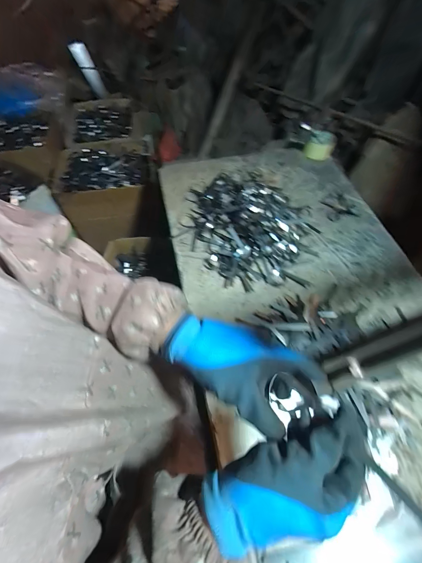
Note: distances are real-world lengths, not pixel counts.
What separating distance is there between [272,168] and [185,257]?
445 mm

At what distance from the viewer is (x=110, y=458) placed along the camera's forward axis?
26.8 cm

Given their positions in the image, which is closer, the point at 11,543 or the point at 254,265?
the point at 11,543

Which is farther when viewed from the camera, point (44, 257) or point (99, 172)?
point (99, 172)

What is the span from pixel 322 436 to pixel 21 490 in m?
0.233

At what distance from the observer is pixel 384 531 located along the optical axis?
35.8 cm

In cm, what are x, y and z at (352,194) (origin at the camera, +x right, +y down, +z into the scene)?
(42.1, -25.9, 74.2)

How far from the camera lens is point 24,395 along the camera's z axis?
18.3 cm

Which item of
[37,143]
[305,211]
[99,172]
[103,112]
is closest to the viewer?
[305,211]

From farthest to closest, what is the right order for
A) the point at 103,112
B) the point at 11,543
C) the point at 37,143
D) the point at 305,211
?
the point at 103,112
the point at 37,143
the point at 305,211
the point at 11,543

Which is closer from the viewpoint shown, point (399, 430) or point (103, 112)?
point (399, 430)

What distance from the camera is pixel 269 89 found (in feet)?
5.602

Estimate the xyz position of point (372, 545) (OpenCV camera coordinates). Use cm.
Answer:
(22.8, 37.3, 35.1)

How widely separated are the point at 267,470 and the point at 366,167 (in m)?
1.665

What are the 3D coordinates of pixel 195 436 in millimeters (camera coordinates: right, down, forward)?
(-28, 283, 453)

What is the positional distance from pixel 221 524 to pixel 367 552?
32.4 centimetres

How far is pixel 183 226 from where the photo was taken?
2.150ft

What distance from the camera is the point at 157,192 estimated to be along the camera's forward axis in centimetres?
103.5

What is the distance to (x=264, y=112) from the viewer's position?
1.857 meters

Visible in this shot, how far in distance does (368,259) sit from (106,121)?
134.8 cm

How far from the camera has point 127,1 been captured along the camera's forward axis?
179.0 cm

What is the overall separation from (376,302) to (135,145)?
113.3 cm

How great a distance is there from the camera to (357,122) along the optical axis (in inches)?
56.63
